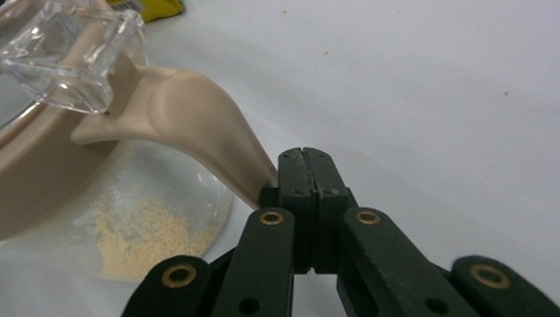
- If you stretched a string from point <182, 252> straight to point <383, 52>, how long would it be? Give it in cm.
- 15.3 centimeters
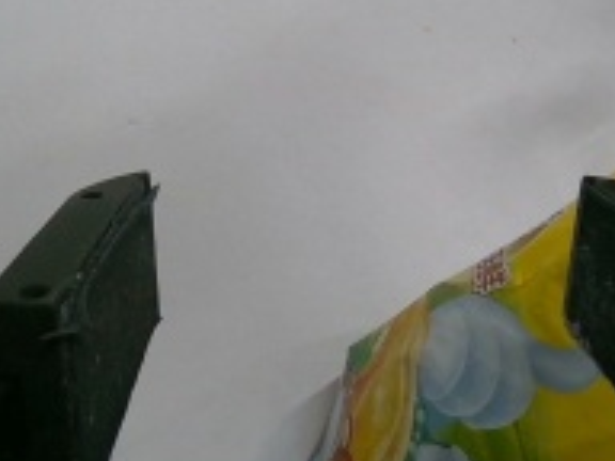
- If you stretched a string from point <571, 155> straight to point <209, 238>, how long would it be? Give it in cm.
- 18.6 centimeters
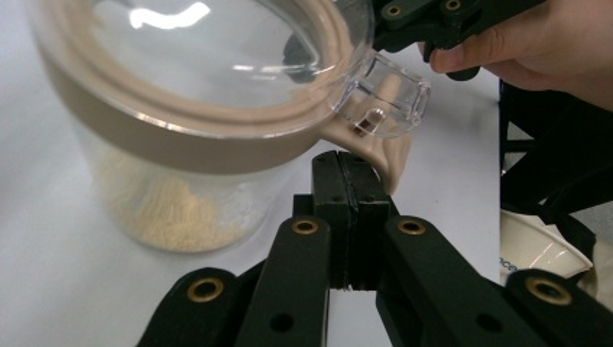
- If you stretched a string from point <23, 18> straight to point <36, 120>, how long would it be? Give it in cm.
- 6.5 centimeters
